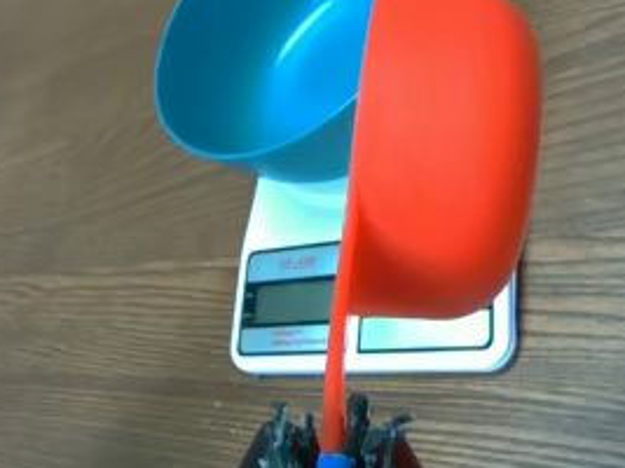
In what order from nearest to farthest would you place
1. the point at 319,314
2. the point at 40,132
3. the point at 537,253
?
the point at 537,253 → the point at 319,314 → the point at 40,132

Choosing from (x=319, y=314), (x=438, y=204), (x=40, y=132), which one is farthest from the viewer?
(x=40, y=132)

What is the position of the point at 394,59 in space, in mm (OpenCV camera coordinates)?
(13, -26, 113)

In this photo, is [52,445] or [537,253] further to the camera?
[52,445]

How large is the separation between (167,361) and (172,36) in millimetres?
184

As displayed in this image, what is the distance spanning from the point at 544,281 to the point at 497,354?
0.136 ft

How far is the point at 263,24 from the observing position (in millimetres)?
428

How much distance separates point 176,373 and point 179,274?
0.06m

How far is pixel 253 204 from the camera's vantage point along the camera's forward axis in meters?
0.42

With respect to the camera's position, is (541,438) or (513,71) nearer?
(513,71)

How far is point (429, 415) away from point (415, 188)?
245 millimetres

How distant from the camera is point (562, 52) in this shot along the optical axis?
37.4cm

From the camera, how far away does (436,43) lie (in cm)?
11.4

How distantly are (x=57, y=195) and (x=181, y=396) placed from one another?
24.1cm

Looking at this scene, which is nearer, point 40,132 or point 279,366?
point 279,366

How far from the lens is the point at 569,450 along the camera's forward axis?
0.971 feet

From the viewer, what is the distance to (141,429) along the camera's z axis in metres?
0.44

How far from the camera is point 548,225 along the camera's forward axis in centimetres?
34.0

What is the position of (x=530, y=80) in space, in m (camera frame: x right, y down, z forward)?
(0.034, -0.024, 0.115)

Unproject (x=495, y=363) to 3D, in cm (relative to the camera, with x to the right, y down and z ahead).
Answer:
(7.6, 5.3, 31.5)

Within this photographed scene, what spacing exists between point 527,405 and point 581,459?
0.03 metres

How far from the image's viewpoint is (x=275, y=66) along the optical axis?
0.43 metres

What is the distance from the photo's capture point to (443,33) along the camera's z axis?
11.5cm
